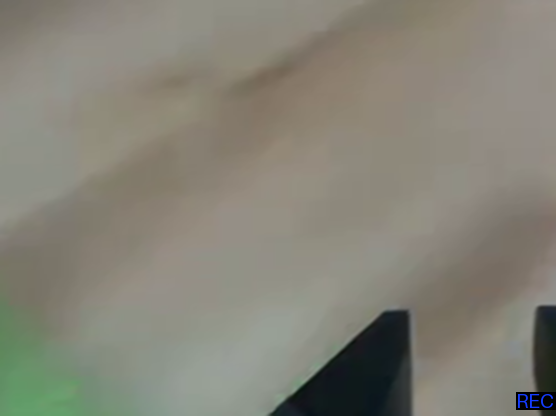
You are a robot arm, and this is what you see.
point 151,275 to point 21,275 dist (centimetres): 4.0
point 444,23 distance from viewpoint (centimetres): 30.1
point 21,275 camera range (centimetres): 24.7
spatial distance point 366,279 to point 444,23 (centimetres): 12.5
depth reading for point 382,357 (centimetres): 8.6
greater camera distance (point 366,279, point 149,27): point 149,27
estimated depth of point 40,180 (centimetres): 26.3
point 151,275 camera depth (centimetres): 24.7
